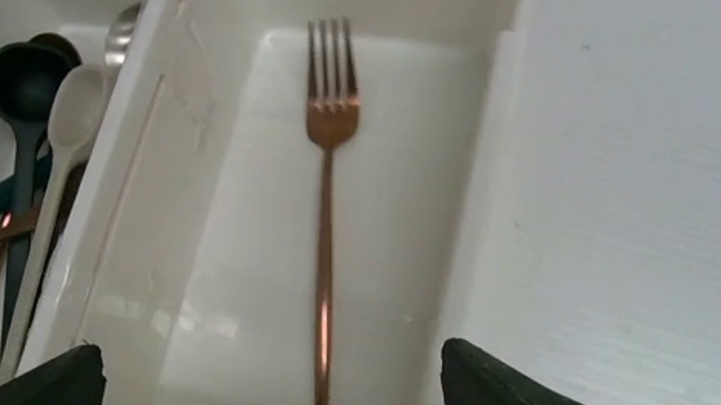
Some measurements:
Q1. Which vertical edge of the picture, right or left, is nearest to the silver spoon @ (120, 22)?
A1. left

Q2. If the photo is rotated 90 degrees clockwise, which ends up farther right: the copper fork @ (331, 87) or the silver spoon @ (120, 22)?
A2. the silver spoon

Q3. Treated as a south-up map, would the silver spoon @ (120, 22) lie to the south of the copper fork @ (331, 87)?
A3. yes

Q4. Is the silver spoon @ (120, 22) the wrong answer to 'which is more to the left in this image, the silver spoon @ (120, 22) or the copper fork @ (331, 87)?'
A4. no

